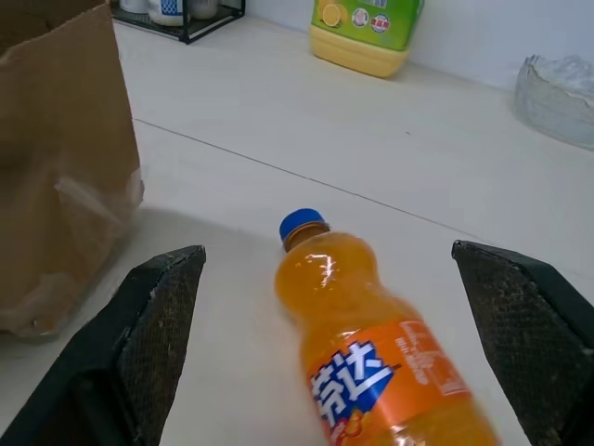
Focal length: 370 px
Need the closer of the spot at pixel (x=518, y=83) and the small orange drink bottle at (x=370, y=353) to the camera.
I'd say the small orange drink bottle at (x=370, y=353).
